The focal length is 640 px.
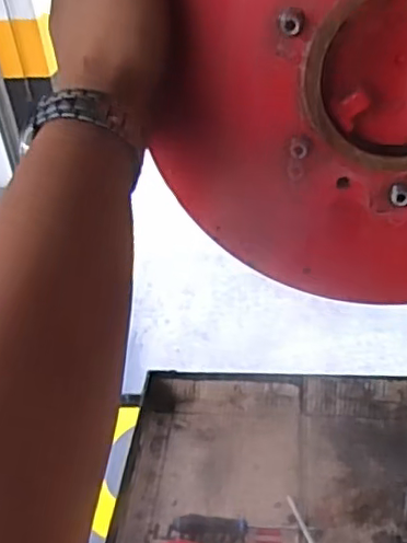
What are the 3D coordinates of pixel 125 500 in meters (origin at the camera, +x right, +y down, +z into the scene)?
(-0.109, 0.320, 0.868)

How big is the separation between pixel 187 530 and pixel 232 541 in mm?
61

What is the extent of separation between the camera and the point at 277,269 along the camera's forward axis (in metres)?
0.454

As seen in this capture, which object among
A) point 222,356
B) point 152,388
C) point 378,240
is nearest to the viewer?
point 378,240

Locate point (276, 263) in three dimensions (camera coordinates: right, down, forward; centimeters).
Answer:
(5.1, -0.5, 45.1)

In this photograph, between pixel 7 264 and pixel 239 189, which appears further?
pixel 239 189

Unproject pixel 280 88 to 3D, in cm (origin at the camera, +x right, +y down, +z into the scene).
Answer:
(4.5, -10.4, 37.9)

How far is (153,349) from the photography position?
2417mm

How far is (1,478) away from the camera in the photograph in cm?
24.5

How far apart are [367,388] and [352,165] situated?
65.2 centimetres

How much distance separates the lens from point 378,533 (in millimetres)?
807

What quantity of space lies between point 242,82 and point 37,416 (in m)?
0.224

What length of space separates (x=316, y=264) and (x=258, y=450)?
563 mm

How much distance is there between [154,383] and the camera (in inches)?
40.10

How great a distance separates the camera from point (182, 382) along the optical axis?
3.362ft

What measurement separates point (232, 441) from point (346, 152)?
0.646 metres

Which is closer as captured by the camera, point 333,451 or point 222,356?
point 333,451

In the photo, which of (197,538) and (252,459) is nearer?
(197,538)

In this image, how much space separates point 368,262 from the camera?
1.439ft

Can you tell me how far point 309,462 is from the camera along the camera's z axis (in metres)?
0.889

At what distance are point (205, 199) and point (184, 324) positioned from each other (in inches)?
82.90

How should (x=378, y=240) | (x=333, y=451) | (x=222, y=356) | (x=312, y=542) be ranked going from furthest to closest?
(x=222, y=356) → (x=333, y=451) → (x=312, y=542) → (x=378, y=240)

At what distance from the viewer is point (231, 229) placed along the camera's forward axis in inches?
17.53
